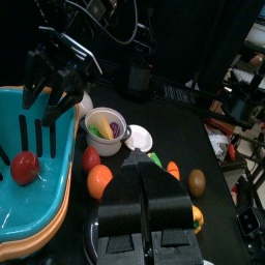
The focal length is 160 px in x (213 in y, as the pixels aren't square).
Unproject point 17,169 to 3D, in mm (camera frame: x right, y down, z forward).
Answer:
(-238, 55, 329)

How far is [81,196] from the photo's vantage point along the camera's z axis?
0.364 metres

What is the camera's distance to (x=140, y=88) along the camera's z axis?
697 mm

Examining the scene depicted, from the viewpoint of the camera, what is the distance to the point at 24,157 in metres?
0.339

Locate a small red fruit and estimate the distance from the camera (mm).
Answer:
(92, 157), 395 mm

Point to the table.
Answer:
(181, 124)

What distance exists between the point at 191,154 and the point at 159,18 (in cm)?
48.9

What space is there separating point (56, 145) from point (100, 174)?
13.1cm

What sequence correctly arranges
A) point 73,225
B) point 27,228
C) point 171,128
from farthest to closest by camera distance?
1. point 171,128
2. point 73,225
3. point 27,228

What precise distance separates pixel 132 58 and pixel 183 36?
27.0 centimetres

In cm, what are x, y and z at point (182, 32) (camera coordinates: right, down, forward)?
(23.0, -35.2, 74.7)

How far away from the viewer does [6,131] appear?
14.12 inches

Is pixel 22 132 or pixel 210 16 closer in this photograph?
pixel 22 132

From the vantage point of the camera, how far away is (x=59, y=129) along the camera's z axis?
0.380 m

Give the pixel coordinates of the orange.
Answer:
[98, 181]

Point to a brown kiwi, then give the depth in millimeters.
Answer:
[197,182], 426 millimeters

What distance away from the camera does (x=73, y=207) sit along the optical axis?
0.345 metres

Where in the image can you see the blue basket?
[46,212]

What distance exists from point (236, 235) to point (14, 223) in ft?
1.602

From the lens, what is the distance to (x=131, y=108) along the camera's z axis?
612 mm

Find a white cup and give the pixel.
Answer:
(108,125)

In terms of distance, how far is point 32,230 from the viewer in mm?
188

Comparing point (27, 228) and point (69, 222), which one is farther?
point (69, 222)
